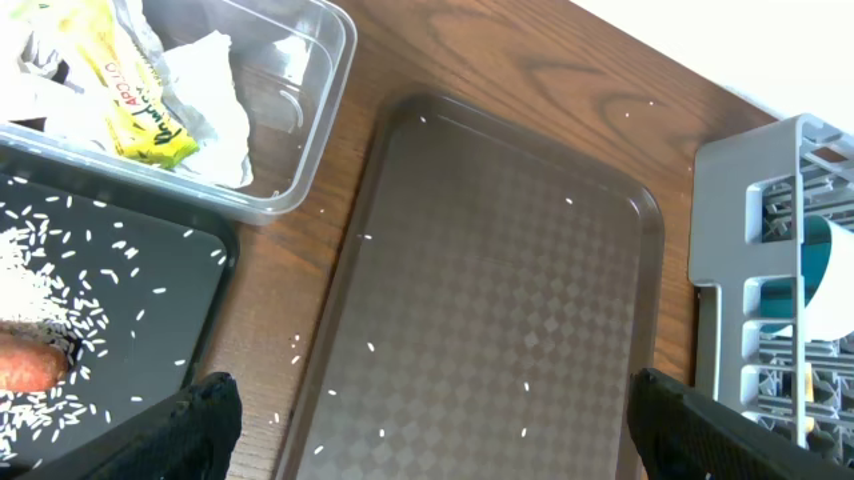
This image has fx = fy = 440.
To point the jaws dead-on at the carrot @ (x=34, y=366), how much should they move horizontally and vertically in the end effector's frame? 8.4 inches to the left, 3.6 inches down
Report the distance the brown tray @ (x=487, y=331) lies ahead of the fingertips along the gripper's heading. 8.5 inches
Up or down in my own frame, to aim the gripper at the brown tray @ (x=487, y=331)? down
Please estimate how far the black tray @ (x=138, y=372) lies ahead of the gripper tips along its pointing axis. 5.2 inches
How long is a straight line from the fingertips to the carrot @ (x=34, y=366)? 10.1 inches
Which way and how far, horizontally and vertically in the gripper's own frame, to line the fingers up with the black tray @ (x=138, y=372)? 7.1 inches to the left, 4.7 inches down
